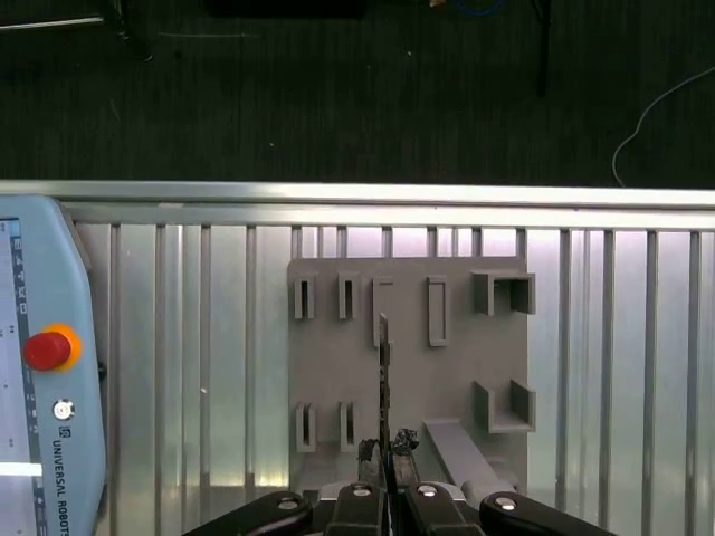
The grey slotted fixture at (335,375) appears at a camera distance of 0.38 m.
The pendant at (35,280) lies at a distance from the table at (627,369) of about 0.50 m.
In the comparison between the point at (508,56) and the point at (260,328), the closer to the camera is the point at (260,328).
